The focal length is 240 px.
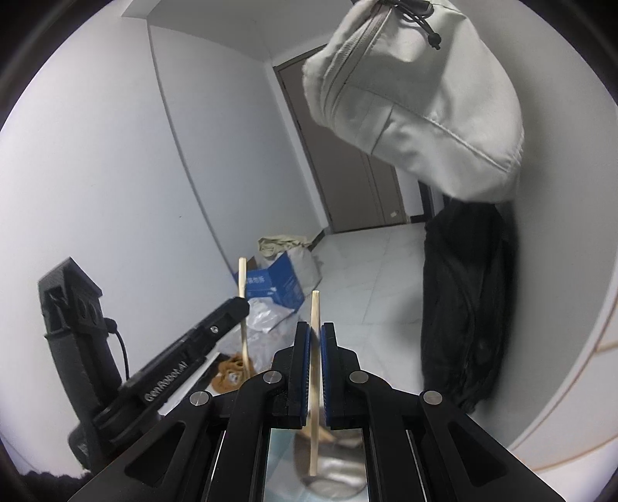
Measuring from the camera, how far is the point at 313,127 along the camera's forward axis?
6.925 ft

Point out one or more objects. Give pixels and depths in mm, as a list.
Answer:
- holder (332, 467): 244 mm

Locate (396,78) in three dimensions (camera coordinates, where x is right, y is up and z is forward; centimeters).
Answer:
(6.9, 16.2, 14.8)

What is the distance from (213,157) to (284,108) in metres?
1.205

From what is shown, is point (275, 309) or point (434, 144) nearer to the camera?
point (434, 144)

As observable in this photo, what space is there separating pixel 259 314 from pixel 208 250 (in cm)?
47.6

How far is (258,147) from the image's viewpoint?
1.747 metres

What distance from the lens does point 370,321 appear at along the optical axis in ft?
4.051

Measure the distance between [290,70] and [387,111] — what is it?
252.1 cm

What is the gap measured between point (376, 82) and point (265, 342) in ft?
3.861

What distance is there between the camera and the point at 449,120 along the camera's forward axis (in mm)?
157

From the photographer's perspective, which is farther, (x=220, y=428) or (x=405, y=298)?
(x=405, y=298)

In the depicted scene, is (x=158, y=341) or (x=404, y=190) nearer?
(x=158, y=341)

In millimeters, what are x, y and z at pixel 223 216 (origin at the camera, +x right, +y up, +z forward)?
(-588, 324, 1406)

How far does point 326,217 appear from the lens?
259.7 cm

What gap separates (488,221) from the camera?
0.845ft

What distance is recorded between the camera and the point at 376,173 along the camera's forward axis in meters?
2.148

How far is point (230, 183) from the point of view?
1.467 m
